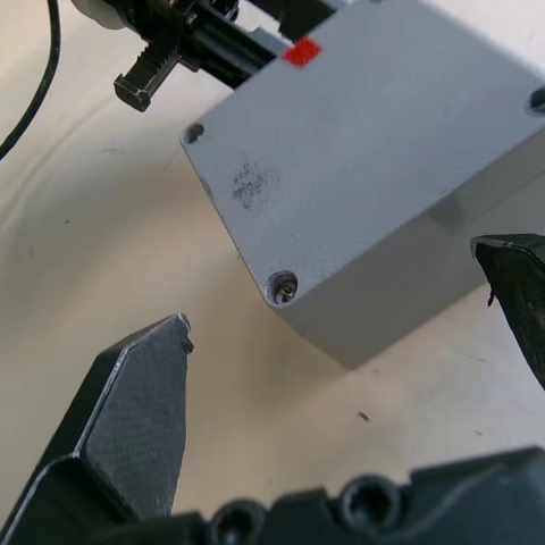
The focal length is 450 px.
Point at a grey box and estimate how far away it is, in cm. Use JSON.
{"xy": [354, 167], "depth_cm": 11.1}
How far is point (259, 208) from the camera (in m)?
0.117
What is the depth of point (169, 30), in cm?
17.2
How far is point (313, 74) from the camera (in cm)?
13.1
